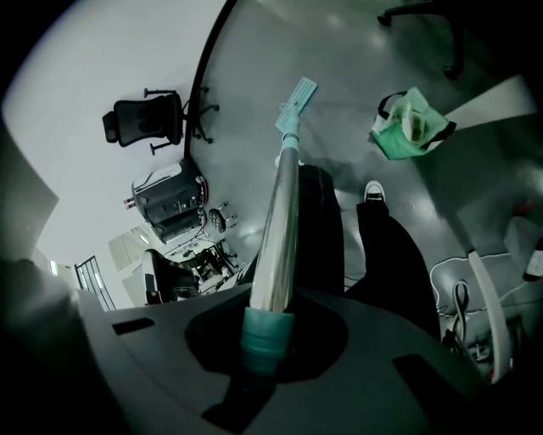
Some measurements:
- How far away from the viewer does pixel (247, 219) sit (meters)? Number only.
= 1.472
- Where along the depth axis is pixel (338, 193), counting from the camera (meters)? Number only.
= 0.700
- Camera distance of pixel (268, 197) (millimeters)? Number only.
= 1101
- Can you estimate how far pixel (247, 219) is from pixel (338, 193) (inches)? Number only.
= 41.1
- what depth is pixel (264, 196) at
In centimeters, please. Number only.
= 112.6
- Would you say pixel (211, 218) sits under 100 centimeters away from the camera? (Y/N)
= N
